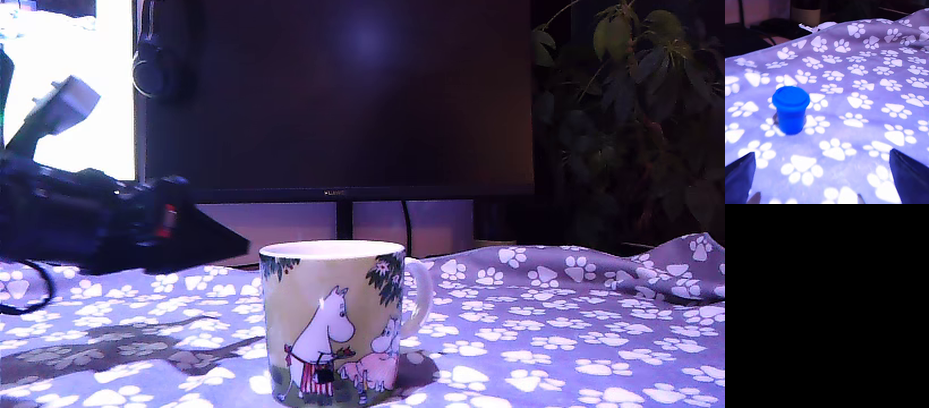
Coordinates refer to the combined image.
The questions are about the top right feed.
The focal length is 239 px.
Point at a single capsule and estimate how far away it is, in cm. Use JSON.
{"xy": [791, 109], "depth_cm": 21.8}
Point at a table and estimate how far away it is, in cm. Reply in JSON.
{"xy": [916, 81], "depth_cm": 35.6}
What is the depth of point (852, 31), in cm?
43.6
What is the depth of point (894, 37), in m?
0.46
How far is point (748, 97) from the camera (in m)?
0.29
